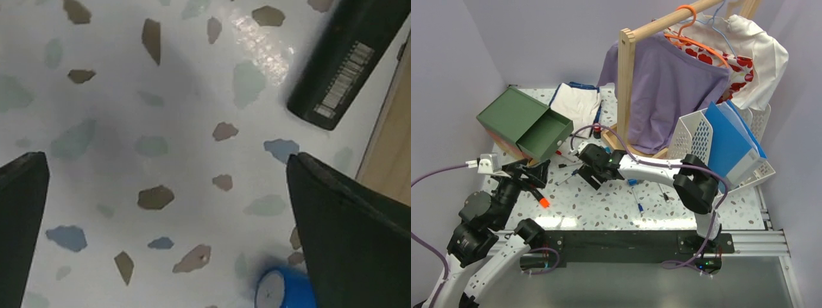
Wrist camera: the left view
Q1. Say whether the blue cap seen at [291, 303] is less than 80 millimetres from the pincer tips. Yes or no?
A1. no

